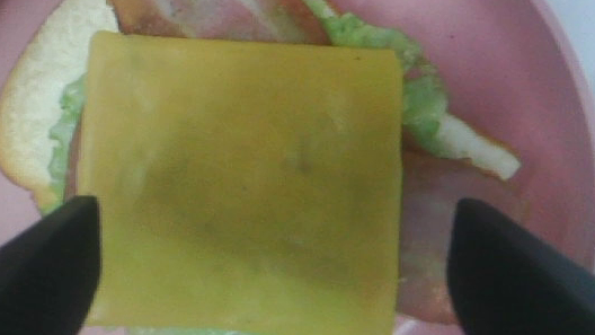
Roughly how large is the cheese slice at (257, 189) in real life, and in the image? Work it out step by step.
Actual span ≈ 8.4 cm
Edge pixels: (78, 178), (399, 199)
Apparent span = √((399 − 78)² + (199 − 178)²) = 322 px
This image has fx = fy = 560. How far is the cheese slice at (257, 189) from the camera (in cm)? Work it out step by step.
Distance from the camera = focal length × actual span / apparent span = 560 × 8.4 / 322 = 14.6 cm
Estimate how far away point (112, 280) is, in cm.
14.6
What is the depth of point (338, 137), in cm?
14.8
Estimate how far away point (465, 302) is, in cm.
11.4
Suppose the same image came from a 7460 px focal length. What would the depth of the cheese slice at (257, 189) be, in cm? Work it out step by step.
Distance from the camera = focal length × actual span / apparent span = 7460 × 8.4 / 322 = 194.6 cm
